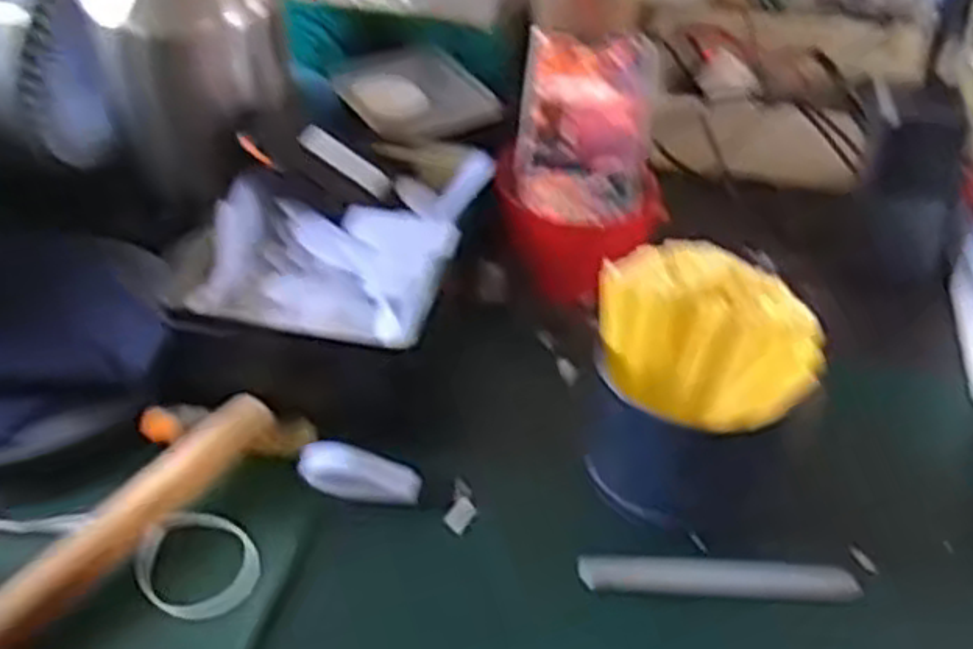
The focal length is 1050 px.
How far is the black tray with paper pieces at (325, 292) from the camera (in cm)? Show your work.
Opposite edges: (173, 252), (460, 252)
Real size parallel to the image plane ≈ 17.2 cm
Size in pixels = 460 - 173 = 287 px
Distance = focal length · real size / size in pixels = 1050 · 17.2 / 287 = 62.9 cm
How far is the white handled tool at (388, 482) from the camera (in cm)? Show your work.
Opposite edges: (298, 457), (477, 513)
Real size parallel to the image plane ≈ 9.6 cm
Size in pixels = √((477 - 298)² + (513 - 457)²) = 188 px
Distance = focal length · real size / size in pixels = 1050 · 9.6 / 188 = 53.6 cm
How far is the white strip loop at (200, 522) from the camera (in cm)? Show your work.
Opposite edges: (133, 566), (261, 566)
Real size parallel to the image plane ≈ 6.1 cm
Size in pixels = 261 - 133 = 128 px
Distance = focal length · real size / size in pixels = 1050 · 6.1 / 128 = 50.0 cm
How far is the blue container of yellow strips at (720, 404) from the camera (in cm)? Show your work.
Opposite edges: (699, 239), (699, 532)
Real size parallel to the image plane ≈ 14.9 cm
Size in pixels = 532 - 239 = 293 px
Distance = focal length · real size / size in pixels = 1050 · 14.9 / 293 = 53.4 cm
